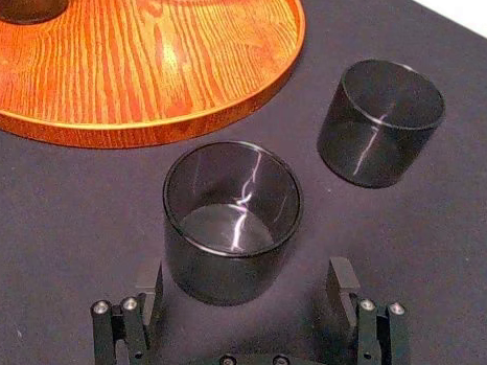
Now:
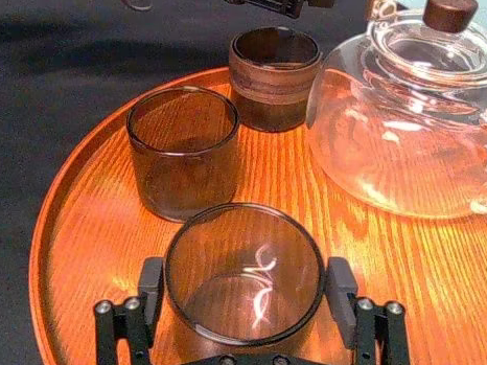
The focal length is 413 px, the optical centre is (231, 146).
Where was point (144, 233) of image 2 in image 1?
[3, 33]
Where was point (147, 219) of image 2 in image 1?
[3, 25]
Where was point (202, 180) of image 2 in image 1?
out of view
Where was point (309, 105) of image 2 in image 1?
out of view
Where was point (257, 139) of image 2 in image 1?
out of view
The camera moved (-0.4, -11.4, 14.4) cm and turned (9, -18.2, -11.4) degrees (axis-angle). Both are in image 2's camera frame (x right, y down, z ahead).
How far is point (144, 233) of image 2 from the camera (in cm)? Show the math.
Match in image 1: (3, 33)
Lens distortion: small
With the camera's turn undone = (3, 33) rotated by (-9, 18.2, 11.4) degrees = (173, 83)
Disparity in y = 83 - 233 = -150 px
Pixels from centre = 83 - 146 = -63 px
Depth = (focal length * move down - pixels from centre * move ahead) / disparity = (413 * (-11.4) - (-63) * 14.4) / (-150) = (-4708.2 - (-907.2)) / (-150) = -3801 / (-150) = 25.3 cm
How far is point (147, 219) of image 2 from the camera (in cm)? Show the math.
Match in image 1: (3, 25)
Lens distortion: small
With the camera's turn undone = (3, 25) rotated by (-9, 18.2, 11.4) degrees = (175, 77)
Disparity in y = 77 - 219 = -142 px
Pixels from centre = 77 - 146 = -69 px
Depth = (focal length * move down - pixels from centre * move ahead) / disparity = (413 * (-11.4) - (-69) * 14.4) / (-142) = (-4708.2 - (-993.6)) / (-142) = -3714.6 / (-142) = 26.2 cm
